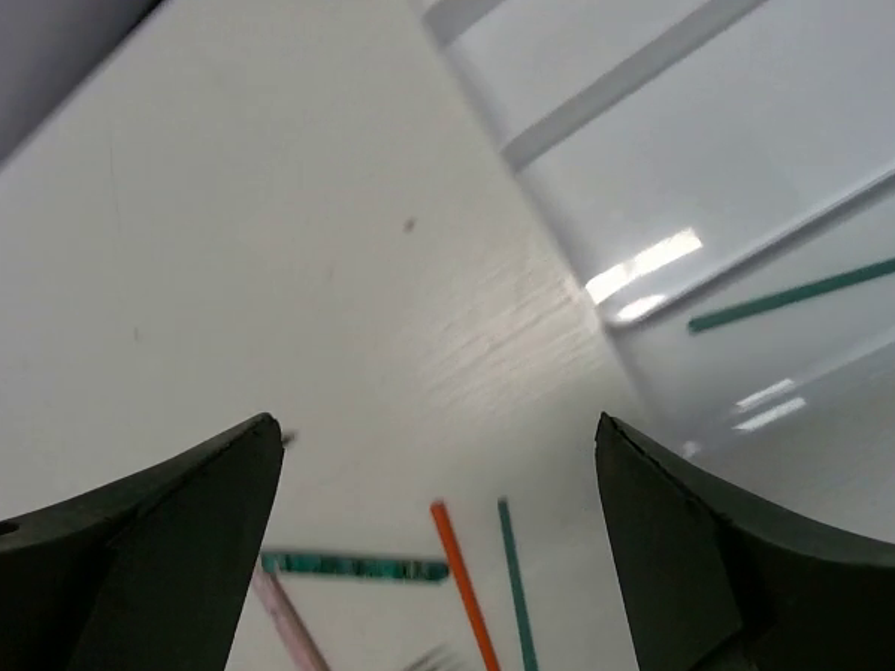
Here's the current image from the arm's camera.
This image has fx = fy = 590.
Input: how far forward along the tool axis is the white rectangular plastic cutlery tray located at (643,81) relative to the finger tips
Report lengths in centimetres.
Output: 20.4 cm
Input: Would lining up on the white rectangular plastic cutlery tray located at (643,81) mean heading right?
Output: yes
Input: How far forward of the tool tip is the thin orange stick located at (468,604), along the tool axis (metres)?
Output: 0.021 m
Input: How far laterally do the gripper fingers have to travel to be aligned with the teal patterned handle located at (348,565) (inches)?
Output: 2.4 in to the left
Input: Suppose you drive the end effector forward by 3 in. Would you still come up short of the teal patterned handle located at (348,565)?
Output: no
